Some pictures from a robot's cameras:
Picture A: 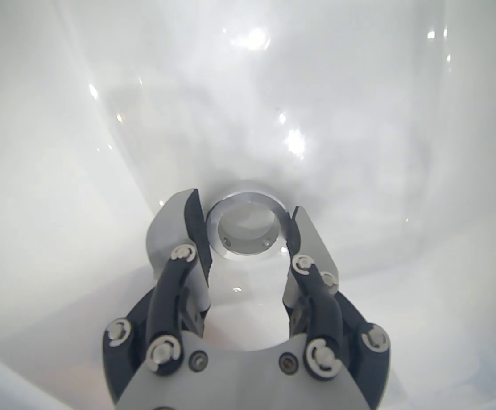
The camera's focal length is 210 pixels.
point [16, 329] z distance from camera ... 16.3 cm
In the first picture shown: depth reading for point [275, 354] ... 6.1 cm
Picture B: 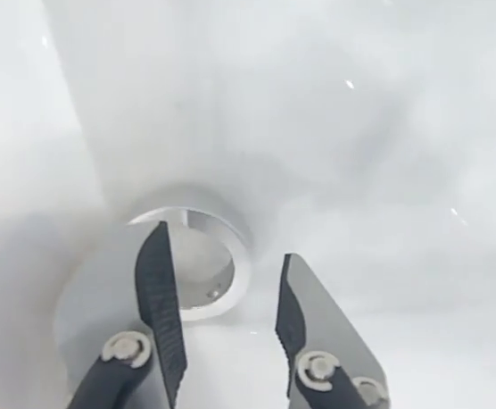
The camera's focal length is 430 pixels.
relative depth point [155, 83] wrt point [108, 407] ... 5.7 cm
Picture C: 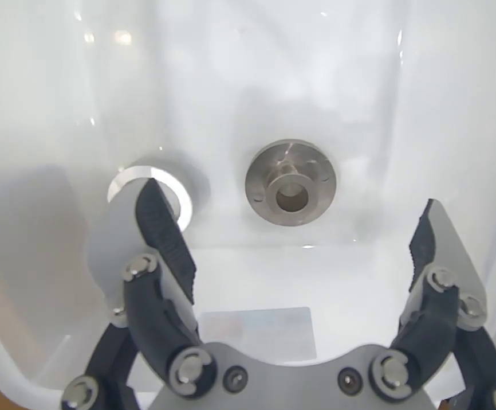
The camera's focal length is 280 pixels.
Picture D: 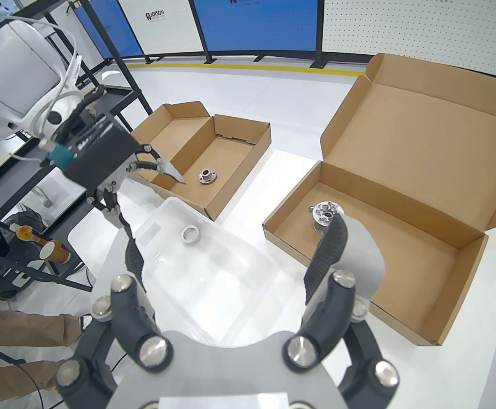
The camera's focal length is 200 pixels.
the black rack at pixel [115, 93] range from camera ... 75.4 cm
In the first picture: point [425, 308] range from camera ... 19.9 cm
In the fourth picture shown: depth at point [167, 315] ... 39.8 cm
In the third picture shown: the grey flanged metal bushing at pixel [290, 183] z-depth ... 15.7 cm
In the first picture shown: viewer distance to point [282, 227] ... 13.4 cm
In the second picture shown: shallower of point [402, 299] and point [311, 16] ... point [311, 16]
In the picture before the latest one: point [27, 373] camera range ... 12.3 cm
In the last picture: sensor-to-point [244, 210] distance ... 50.4 cm
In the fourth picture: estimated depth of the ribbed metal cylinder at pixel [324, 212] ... 40.1 cm
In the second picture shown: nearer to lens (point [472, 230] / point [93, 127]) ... point [93, 127]
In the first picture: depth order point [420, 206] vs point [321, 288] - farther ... point [420, 206]
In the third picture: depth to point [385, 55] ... 14.0 cm
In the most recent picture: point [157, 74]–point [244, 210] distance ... 279.3 cm
